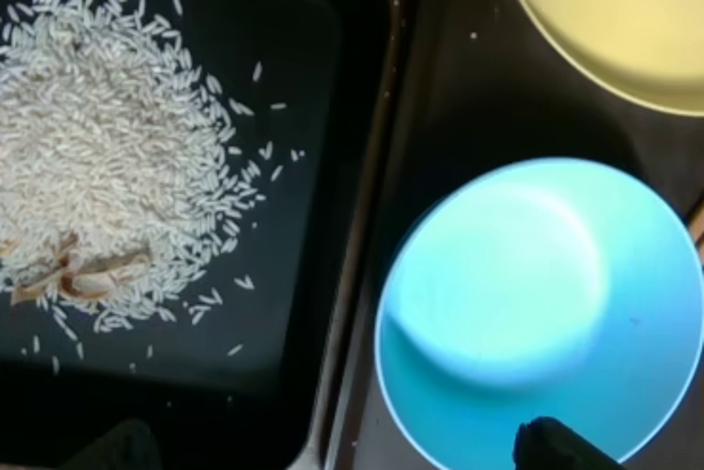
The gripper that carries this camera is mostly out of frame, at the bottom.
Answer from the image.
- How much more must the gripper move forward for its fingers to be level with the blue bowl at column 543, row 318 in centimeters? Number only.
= 14.8
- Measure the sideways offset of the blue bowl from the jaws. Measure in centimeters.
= 8.9 to the right
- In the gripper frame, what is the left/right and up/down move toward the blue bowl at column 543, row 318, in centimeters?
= 8.9 to the right; 7.5 down
